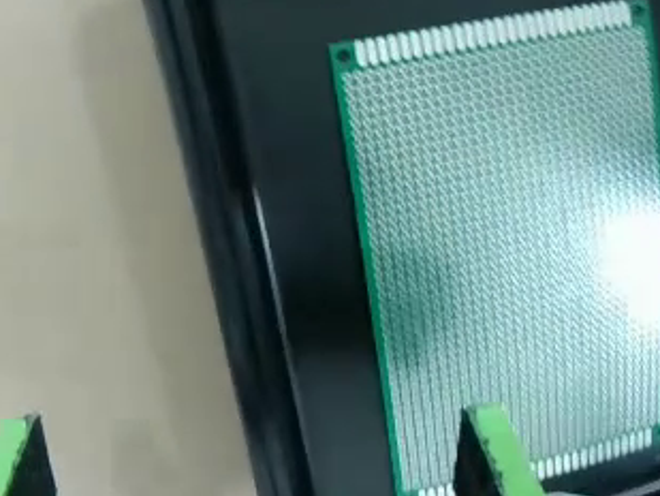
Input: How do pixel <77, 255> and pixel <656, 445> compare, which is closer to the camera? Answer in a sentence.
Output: Of pixel <656, 445> and pixel <77, 255>, the one nearer the lens is pixel <77, 255>.
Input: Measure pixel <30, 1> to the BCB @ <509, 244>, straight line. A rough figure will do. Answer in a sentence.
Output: Measured point to point, pixel <30, 1> and the BCB @ <509, 244> are 125 millimeters apart.
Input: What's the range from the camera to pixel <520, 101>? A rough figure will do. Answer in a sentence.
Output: Pixel <520, 101> appears at a camera distance of 176 millimeters.
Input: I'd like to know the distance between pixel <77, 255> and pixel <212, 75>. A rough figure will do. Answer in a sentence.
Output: The Euclidean distance from pixel <77, 255> to pixel <212, 75> measures 56 millimeters.
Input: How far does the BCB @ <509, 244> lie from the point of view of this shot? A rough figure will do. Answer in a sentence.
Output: The BCB @ <509, 244> sits 185 millimeters from the camera.
